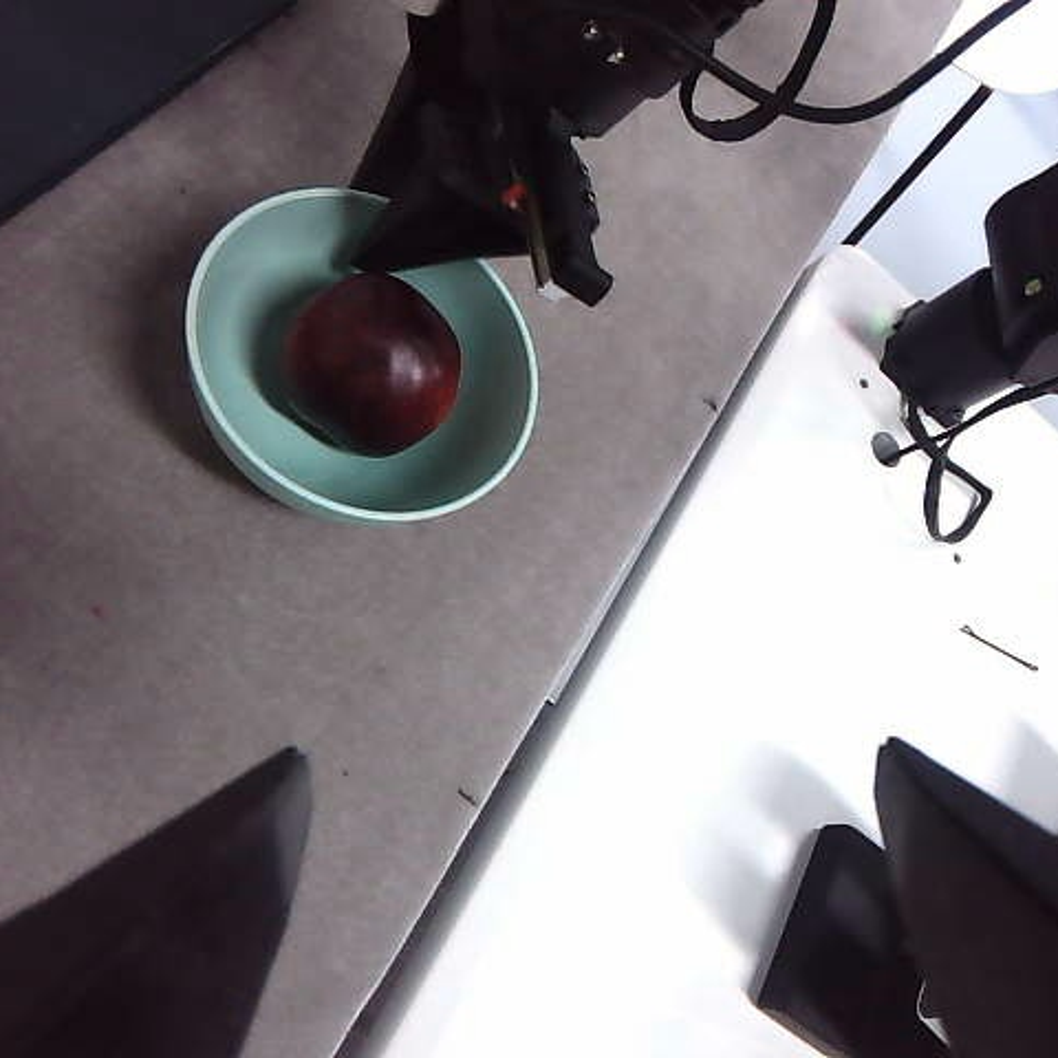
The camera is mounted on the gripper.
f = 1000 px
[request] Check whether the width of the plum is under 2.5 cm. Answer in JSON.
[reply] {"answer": false}
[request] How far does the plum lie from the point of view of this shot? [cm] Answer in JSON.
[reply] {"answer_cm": 33}
